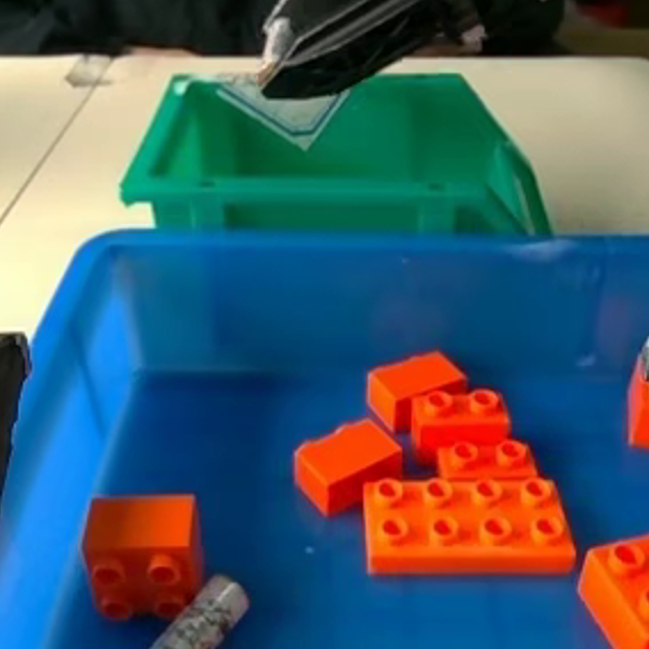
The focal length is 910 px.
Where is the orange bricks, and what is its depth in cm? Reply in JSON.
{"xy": [467, 522], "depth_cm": 26.9}
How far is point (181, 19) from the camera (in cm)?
86.9
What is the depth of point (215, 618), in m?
0.241
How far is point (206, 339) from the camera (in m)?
0.343
